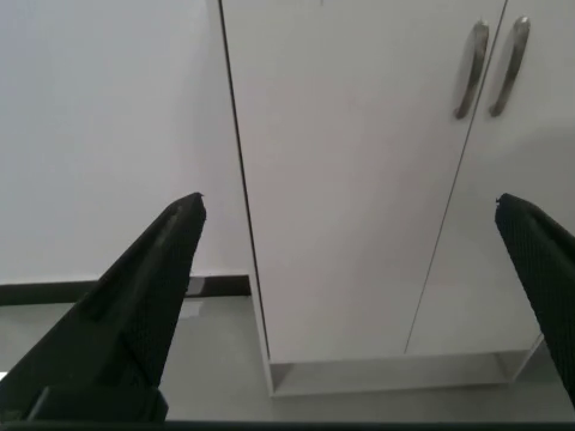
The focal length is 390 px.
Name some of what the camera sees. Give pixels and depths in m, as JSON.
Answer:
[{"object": "handles", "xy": [478, 70], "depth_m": 0.275}]

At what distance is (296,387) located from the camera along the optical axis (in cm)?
61.0

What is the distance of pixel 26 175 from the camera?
1.947 ft

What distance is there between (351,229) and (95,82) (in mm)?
367

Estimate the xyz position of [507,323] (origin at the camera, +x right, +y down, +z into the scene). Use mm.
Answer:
(293, 145, 493)

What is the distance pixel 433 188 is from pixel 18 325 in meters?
0.772

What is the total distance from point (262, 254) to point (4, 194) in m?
0.451

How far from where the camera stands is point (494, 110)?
0.297 meters

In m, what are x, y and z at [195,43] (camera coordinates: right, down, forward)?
(-0.106, -0.201, 0.469)

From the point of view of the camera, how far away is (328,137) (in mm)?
318

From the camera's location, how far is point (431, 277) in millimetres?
431

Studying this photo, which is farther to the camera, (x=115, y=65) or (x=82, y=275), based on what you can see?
(x=82, y=275)

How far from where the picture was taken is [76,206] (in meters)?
0.631

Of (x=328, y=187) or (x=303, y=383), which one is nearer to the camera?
(x=328, y=187)

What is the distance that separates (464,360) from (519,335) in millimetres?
129

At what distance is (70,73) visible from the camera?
49.7 cm

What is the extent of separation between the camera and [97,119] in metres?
0.534

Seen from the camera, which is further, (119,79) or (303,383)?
(303,383)
